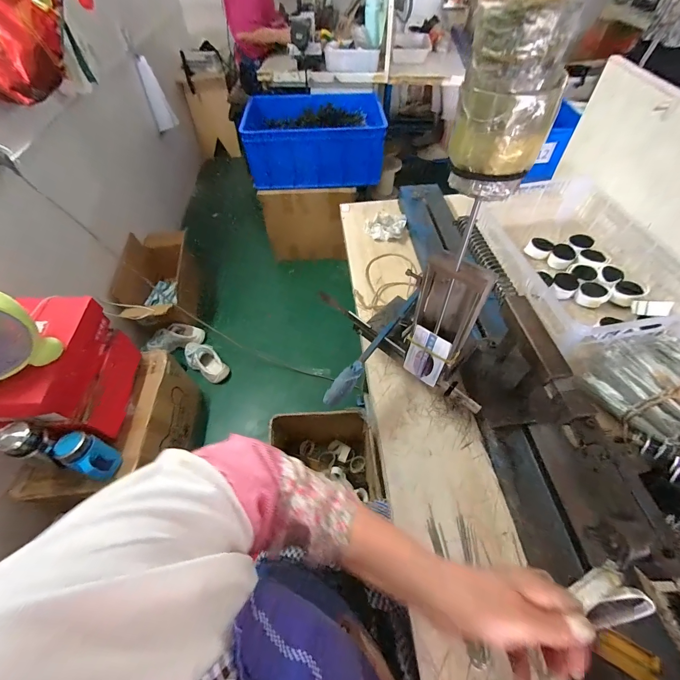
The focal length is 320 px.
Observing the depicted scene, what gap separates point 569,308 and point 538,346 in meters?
0.326

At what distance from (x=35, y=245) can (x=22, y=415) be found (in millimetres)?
500

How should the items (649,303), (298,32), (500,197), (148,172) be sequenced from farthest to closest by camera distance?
(148,172) → (298,32) → (649,303) → (500,197)

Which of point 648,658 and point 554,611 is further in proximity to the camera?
point 648,658

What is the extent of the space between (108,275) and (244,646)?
143.6cm

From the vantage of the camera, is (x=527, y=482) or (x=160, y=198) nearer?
(x=527, y=482)

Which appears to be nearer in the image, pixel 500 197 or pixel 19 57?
pixel 500 197

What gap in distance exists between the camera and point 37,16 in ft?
2.429

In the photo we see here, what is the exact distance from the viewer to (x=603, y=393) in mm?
502

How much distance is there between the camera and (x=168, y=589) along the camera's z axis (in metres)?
0.163

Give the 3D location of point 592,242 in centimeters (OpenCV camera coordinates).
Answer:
(55.0, -21.3, 69.2)

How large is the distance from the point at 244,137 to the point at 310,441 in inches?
49.51

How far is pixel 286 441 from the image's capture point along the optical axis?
1.104 m

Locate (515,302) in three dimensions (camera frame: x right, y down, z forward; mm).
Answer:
(248, -53, 449)

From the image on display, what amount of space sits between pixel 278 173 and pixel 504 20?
1.421 meters

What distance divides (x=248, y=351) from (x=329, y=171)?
0.877 meters

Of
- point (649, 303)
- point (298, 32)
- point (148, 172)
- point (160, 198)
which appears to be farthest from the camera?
point (160, 198)

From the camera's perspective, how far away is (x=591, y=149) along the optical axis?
0.725 m

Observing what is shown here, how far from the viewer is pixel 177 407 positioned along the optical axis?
1.078 metres

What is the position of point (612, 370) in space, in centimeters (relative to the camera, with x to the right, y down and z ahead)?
(43.3, 4.9, 50.5)

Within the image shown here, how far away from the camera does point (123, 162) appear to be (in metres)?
1.499

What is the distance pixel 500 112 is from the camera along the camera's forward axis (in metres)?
0.202

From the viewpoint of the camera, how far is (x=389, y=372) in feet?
1.878
